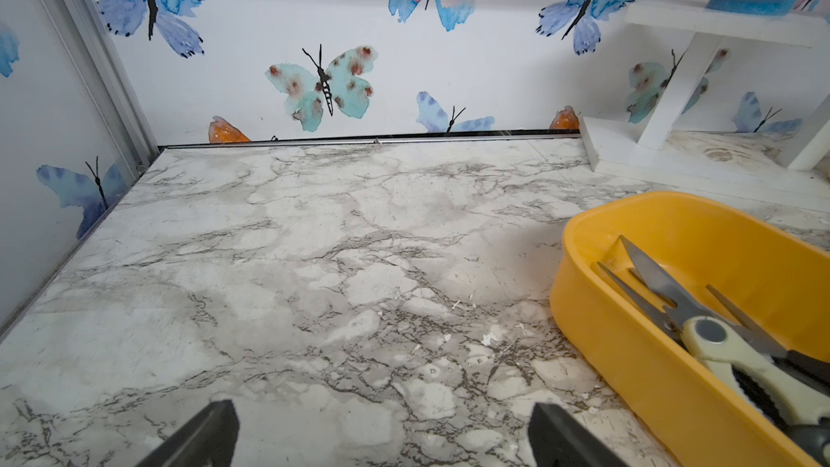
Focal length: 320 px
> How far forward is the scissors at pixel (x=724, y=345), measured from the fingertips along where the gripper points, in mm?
80
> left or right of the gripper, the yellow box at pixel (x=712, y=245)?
right
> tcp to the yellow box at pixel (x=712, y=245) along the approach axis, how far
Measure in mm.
158
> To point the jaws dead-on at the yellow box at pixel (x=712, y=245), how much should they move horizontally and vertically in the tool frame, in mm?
right: 261; down: 29
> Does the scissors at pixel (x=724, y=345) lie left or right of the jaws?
right
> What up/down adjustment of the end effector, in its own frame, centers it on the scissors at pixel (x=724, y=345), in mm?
down: 51
